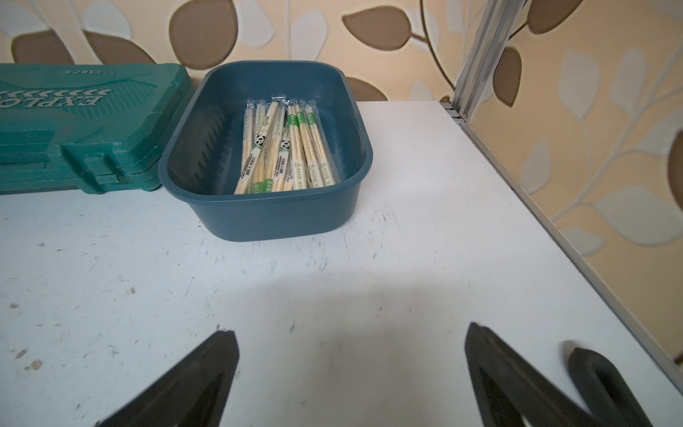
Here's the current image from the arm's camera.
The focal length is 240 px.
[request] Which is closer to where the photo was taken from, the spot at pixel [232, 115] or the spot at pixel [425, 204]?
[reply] The spot at pixel [425, 204]
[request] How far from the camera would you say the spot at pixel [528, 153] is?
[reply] 33.8 cm
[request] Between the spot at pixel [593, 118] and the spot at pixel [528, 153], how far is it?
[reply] 8.0 cm
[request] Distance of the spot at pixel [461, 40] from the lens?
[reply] 39.9 cm
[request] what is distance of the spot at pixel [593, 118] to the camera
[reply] 26.2 cm
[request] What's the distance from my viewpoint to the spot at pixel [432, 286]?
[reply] 20.2 cm
